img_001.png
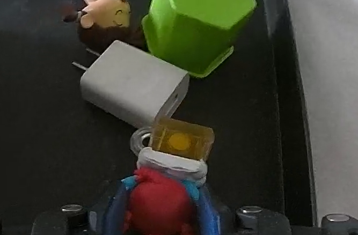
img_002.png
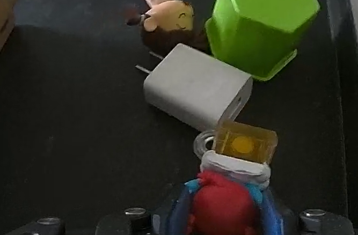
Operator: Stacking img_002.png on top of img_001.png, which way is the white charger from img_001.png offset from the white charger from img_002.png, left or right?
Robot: left
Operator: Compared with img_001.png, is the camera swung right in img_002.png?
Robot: no
